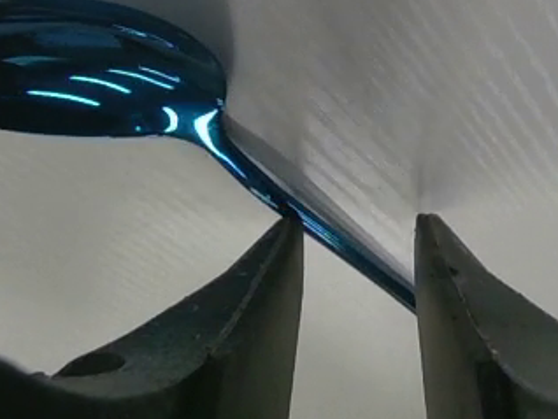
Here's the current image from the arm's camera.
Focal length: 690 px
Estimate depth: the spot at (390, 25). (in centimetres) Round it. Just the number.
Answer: 11
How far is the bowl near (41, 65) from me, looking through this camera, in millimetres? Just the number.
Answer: 108
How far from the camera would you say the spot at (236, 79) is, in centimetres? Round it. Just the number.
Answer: 12
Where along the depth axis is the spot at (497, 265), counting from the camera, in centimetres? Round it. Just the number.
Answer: 17
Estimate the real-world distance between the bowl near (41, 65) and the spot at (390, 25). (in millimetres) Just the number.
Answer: 55
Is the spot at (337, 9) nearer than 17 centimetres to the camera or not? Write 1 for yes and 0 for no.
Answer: 1
